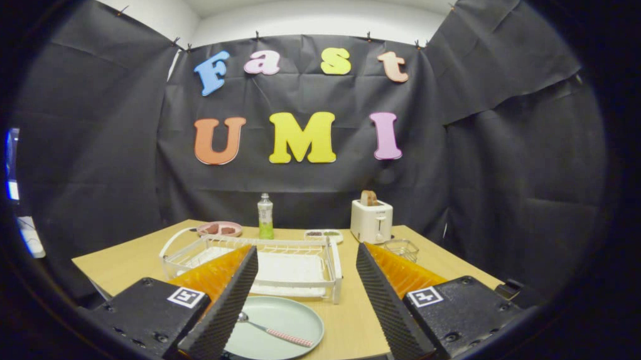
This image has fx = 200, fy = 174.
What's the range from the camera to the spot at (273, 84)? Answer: 0.972m
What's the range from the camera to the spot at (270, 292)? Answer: 0.358m
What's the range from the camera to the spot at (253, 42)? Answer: 0.945m
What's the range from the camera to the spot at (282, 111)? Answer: 0.986m
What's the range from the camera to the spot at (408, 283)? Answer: 0.083m
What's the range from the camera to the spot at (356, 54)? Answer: 1.008m
